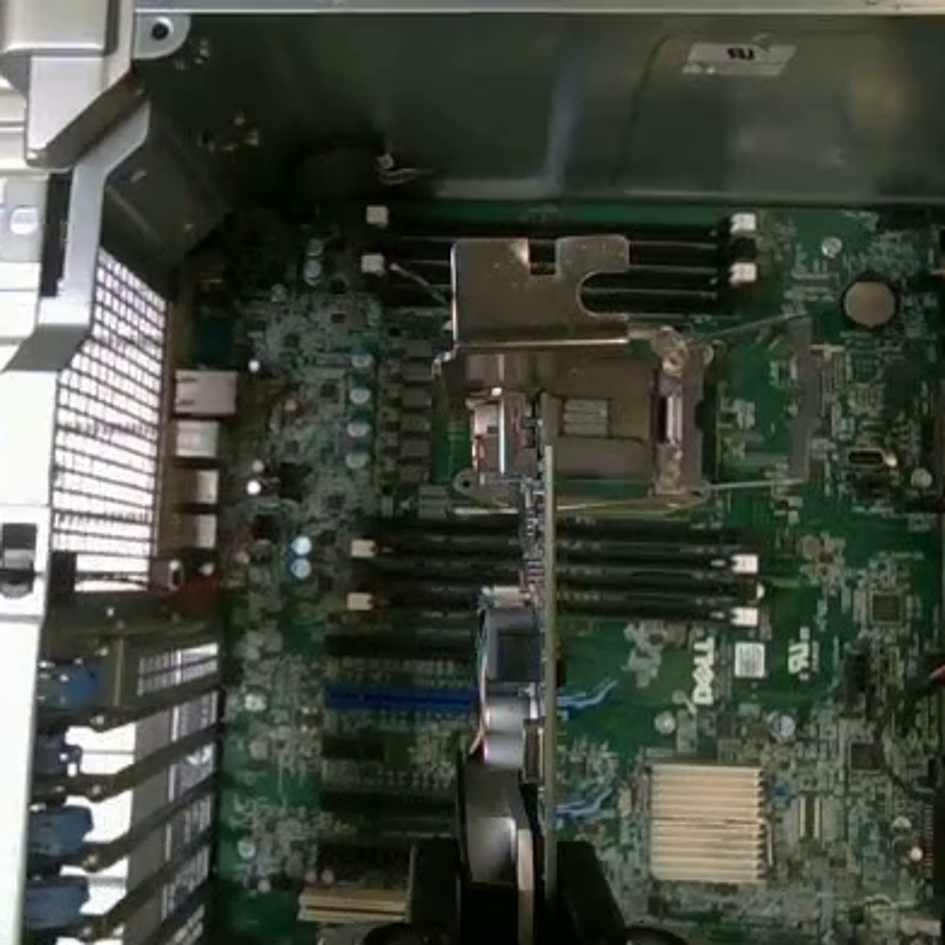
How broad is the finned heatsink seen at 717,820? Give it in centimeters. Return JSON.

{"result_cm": 5}

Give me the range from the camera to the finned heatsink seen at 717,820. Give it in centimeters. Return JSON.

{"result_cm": 37}

